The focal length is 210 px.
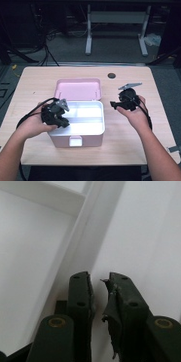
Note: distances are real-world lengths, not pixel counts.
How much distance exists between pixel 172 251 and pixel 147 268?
0.076 feet

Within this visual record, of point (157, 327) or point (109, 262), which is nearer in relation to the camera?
point (157, 327)

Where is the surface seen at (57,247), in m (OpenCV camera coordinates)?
(-0.024, -0.017, 0.156)

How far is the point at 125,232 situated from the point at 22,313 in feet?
0.31

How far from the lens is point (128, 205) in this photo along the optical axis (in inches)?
6.34

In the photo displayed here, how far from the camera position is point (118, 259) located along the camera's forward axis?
0.15 m

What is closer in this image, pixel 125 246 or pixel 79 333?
pixel 79 333

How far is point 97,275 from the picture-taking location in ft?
0.47

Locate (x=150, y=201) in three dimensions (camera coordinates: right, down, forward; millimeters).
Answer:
(45, -52, 163)

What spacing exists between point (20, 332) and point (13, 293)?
28 millimetres

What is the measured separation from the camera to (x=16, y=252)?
0.503 ft

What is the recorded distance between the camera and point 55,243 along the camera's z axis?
15.6cm

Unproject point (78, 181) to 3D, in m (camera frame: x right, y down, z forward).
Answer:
(-0.009, -0.069, 0.164)

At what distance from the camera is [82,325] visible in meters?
0.08

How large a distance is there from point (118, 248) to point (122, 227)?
0.65 inches

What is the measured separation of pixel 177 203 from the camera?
0.16 m

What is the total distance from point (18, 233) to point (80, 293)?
91mm

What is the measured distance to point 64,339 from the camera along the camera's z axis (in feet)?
0.21

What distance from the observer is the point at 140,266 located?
15.3 cm

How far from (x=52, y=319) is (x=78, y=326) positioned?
0.01 m
